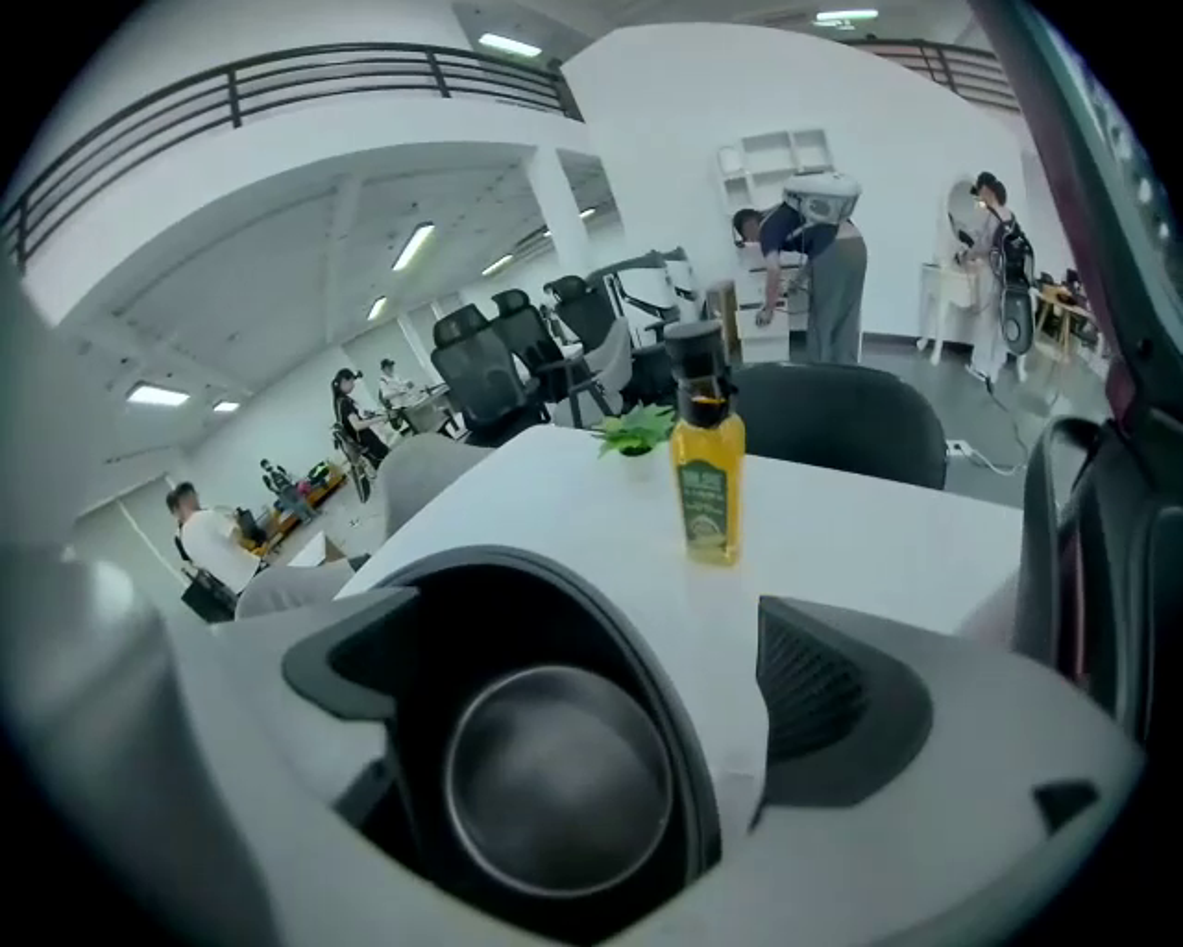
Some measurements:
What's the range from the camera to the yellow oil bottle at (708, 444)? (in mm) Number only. 172
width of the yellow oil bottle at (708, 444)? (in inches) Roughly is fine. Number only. 2
